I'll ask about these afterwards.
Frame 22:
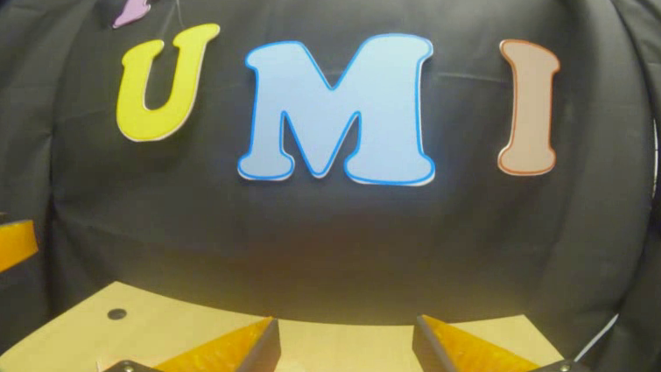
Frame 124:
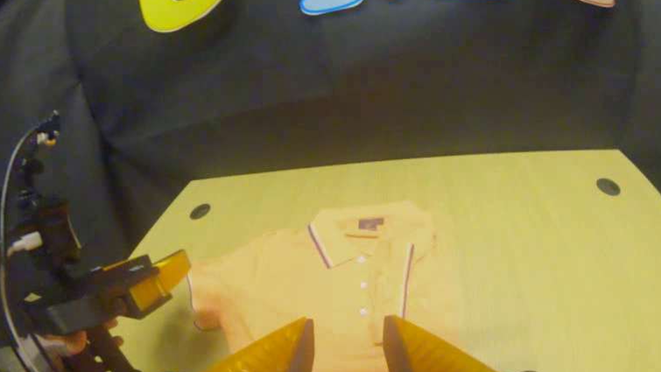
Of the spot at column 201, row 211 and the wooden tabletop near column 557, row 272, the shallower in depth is the wooden tabletop near column 557, row 272.
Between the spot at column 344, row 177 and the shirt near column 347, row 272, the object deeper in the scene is the spot at column 344, row 177.
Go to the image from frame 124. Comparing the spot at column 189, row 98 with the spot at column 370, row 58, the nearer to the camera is the spot at column 370, row 58.
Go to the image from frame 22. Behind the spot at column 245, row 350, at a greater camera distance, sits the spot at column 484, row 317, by 41.5 cm.
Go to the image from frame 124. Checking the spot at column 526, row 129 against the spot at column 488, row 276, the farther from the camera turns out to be the spot at column 526, row 129.
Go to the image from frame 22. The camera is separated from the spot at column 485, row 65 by 44.8 cm.
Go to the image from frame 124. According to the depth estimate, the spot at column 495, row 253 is 31.4 cm from the camera.
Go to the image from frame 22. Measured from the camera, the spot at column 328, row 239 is 51.1 cm away.
